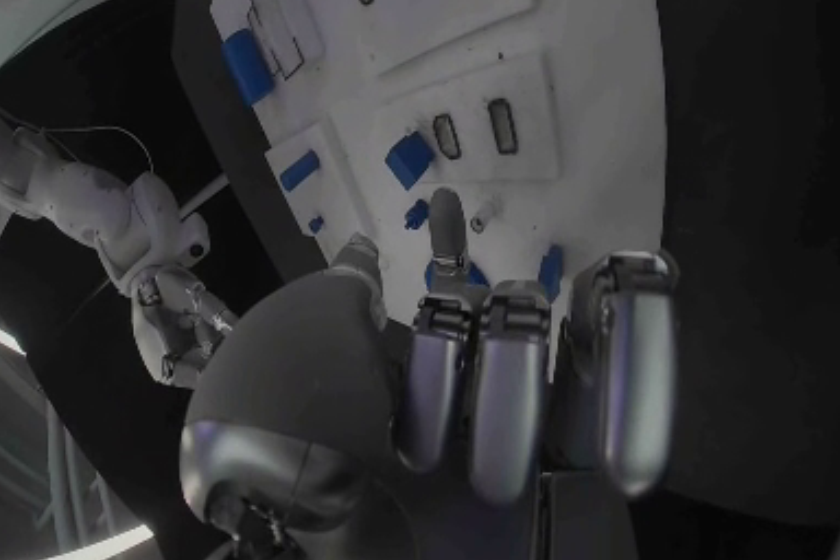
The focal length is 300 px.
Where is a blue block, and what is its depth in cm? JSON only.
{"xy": [410, 156], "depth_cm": 17.1}
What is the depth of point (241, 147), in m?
0.456
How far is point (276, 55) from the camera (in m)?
0.222
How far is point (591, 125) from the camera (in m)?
0.114
